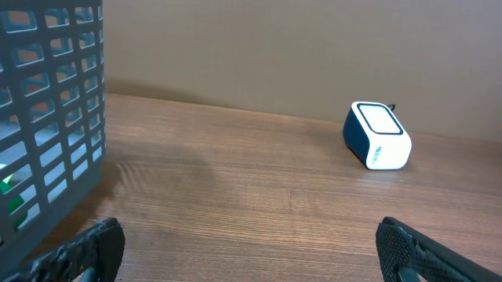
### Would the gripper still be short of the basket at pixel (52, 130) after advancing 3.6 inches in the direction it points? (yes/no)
Yes.

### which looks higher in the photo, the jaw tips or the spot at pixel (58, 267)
The jaw tips.

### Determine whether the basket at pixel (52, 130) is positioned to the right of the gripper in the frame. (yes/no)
No.

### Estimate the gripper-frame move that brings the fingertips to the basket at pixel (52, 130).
Left by 7.2 inches, then down by 0.8 inches, then forward by 5.6 inches.

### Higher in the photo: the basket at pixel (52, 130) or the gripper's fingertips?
The basket at pixel (52, 130).

